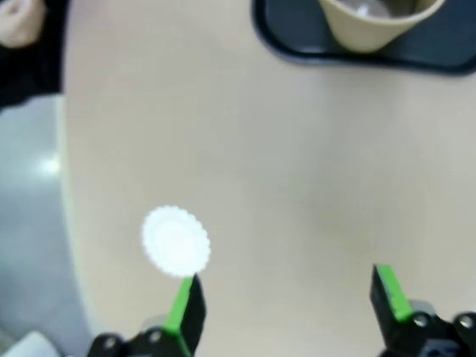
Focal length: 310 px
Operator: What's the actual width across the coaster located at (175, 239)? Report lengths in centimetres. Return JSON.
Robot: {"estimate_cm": 10.3}
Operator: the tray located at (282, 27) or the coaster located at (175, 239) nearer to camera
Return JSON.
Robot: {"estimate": "tray"}
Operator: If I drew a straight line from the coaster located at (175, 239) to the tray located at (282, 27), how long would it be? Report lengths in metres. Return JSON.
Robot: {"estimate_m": 0.290}
